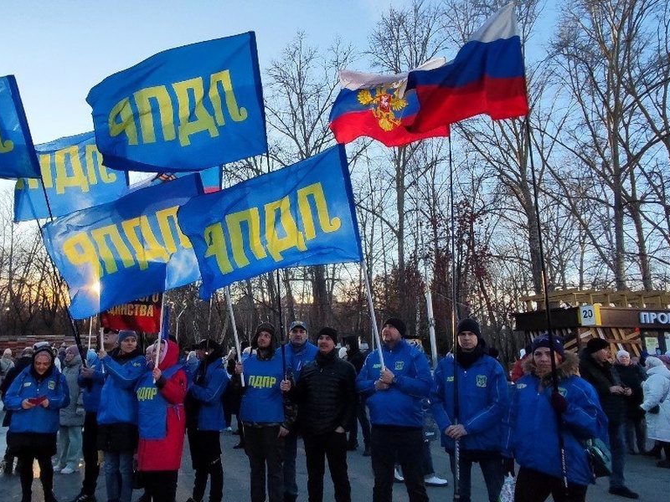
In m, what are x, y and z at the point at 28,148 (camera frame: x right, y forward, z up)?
(-3.08, 6.36, 1.03)

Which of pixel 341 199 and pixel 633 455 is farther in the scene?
pixel 633 455

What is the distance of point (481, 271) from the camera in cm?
2811

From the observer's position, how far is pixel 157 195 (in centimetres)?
732

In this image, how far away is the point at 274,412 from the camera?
19.7 feet

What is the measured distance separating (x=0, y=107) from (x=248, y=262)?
2.99 m

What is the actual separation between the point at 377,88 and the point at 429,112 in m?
1.09

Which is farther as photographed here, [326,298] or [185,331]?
[185,331]

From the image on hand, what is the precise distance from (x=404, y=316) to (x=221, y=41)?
76.6 feet

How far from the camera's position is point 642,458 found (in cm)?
1069

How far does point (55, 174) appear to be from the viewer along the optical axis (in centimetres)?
866

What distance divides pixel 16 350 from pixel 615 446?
30872 mm

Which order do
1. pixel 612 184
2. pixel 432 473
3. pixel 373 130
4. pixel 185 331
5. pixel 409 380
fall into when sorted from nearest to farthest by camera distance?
pixel 409 380
pixel 373 130
pixel 432 473
pixel 612 184
pixel 185 331

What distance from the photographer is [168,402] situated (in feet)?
19.3

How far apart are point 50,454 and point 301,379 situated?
102 inches

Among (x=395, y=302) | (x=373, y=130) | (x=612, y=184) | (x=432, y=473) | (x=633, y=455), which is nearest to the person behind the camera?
(x=373, y=130)

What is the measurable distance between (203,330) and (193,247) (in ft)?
108

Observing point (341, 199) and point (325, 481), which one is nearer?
point (341, 199)

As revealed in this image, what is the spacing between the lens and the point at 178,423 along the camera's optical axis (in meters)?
5.90

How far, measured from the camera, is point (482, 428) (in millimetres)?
5424

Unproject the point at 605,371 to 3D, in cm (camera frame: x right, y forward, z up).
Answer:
(346, 882, -155)

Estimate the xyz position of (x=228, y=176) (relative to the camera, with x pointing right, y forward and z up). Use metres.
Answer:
(-4.58, 27.85, 3.17)

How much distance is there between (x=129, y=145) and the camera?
20.8 feet
